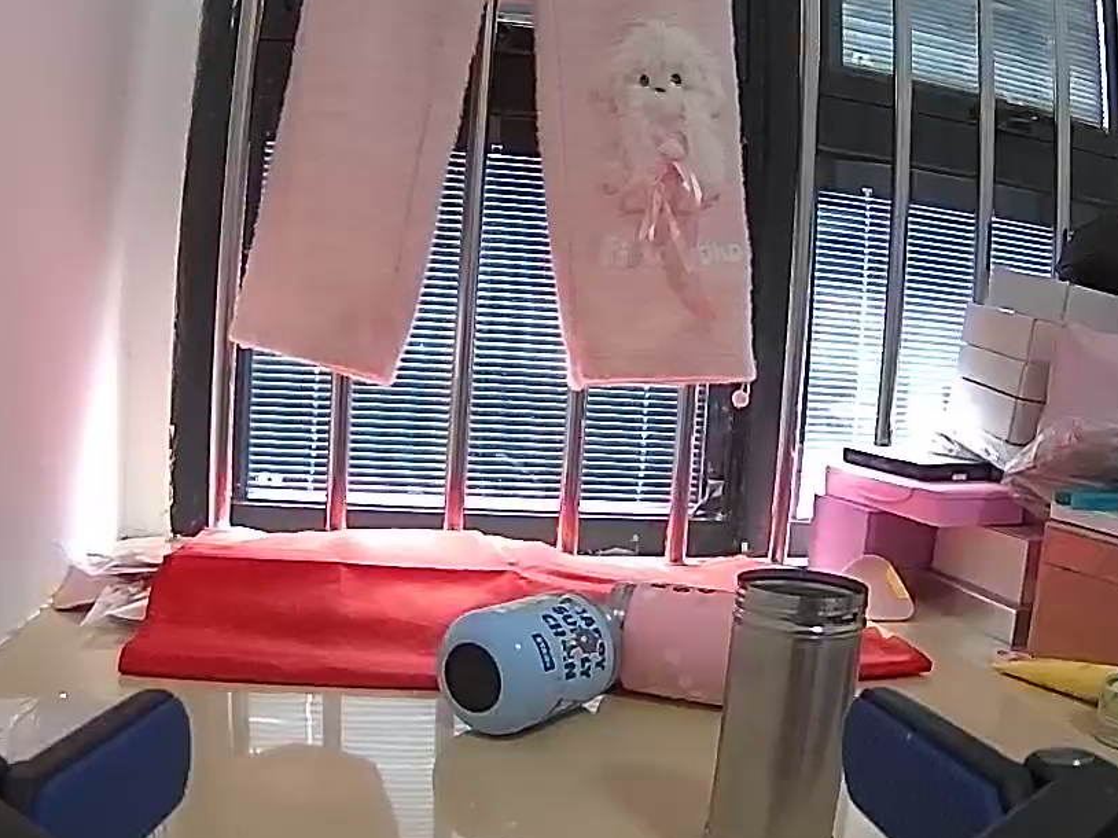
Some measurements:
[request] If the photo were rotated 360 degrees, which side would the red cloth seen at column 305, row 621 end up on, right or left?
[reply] left
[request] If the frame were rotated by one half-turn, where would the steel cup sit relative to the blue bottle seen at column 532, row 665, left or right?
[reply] left
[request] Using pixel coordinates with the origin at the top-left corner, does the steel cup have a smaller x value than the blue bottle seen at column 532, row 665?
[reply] no
